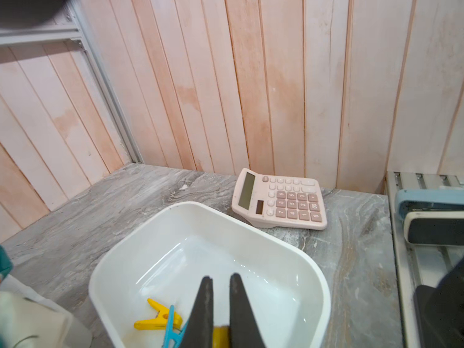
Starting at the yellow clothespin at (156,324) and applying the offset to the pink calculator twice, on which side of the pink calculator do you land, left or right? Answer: right
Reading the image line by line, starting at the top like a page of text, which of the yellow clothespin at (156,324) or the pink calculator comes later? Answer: the yellow clothespin
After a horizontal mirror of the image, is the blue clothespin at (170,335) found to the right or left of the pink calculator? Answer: right
